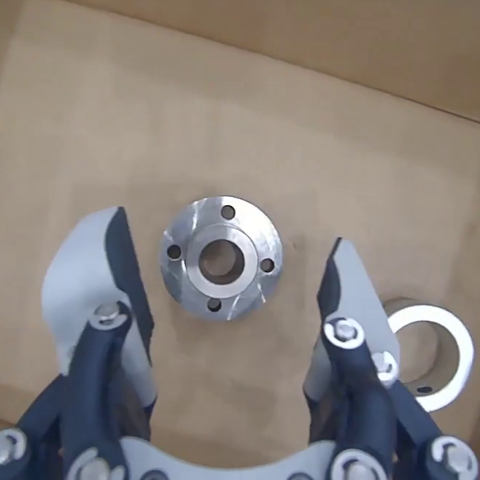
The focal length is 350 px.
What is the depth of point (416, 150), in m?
0.166
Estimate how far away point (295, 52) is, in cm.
15.8
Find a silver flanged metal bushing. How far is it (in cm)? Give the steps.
Pixel: (204, 249)
Opposite edges: (220, 196), (220, 319)
Size in pixels = 319 - 196 = 123 px
Physical size: about 5.6 cm
Distance = focal length * physical size / size in pixels = 350 * 5.6 / 123 = 15.9 cm
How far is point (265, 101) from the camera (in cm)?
16.4
